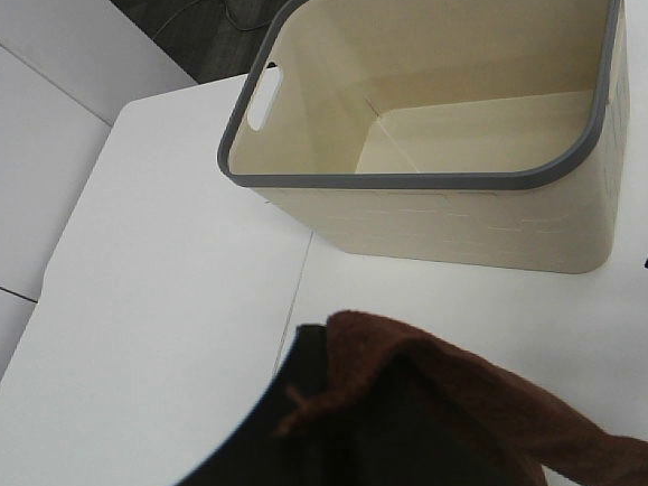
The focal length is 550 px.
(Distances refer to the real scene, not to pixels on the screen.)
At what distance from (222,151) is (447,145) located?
0.921ft

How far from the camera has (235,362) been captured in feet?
2.334

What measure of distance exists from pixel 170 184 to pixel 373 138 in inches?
15.70

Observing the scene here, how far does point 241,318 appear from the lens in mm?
739

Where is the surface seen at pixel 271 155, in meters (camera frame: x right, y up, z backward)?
(-0.060, 0.101, -0.630)

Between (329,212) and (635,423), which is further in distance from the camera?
(329,212)

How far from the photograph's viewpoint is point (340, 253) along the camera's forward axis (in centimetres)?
69.5

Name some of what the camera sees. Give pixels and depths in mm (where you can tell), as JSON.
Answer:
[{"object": "cream bin", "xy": [450, 226], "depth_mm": 503}, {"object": "handle cut-out", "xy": [265, 99]}, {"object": "thin cable", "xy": [226, 11]}]

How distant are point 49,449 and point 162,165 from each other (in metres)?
0.490

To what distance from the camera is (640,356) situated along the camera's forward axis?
0.475 metres

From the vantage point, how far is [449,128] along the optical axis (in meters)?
0.692

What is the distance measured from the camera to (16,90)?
1058 millimetres

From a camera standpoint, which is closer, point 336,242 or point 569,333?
point 569,333

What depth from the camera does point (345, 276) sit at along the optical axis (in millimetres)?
675

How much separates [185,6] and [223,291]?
103.94 inches

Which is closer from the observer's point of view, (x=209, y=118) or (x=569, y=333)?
(x=569, y=333)

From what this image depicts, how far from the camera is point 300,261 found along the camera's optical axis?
72.7 cm

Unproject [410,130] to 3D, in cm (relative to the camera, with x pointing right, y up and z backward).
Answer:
(11.4, 14.9, -72.5)
